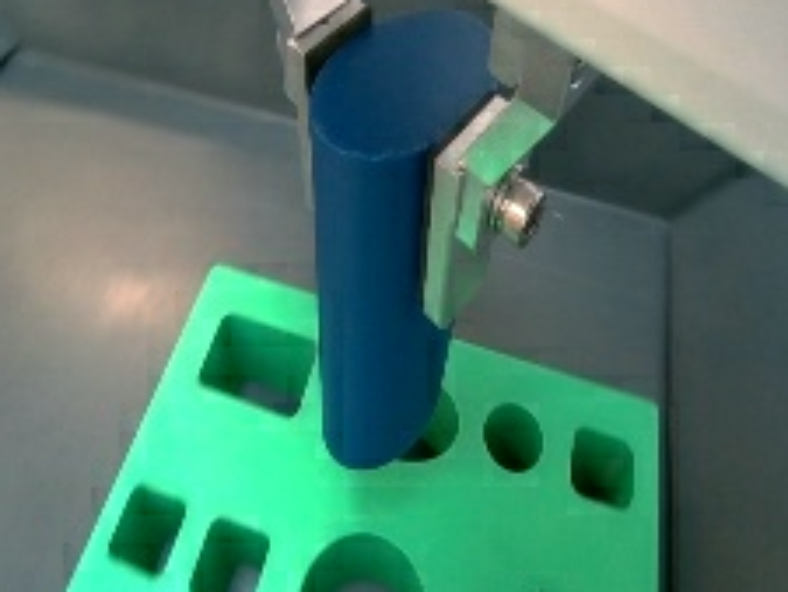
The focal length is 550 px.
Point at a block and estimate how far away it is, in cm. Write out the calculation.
Pixel: (516, 541)
Edge pixels: (96, 532), (656, 532)
Span in the image = 656 - 96 = 560 px
Real span ≈ 23.7 cm
Distance = focal length × real span / span in the image = 550 × 23.7 / 560 = 23.3 cm
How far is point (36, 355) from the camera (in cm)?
33.0
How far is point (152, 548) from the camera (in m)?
0.261
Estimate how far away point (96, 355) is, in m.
0.329
